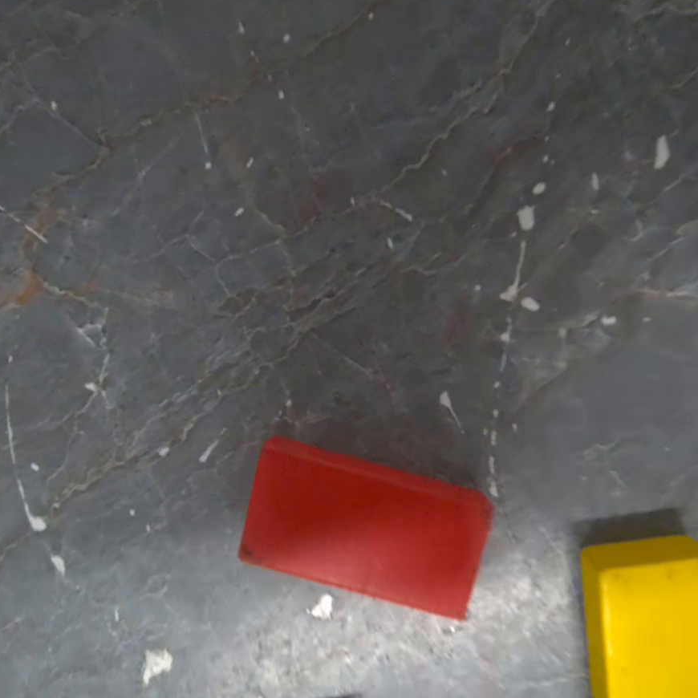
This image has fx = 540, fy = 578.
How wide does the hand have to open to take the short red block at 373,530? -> ~3.1 cm
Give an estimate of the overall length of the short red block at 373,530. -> ~5.9 cm
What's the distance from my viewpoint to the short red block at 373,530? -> ~13.6 cm
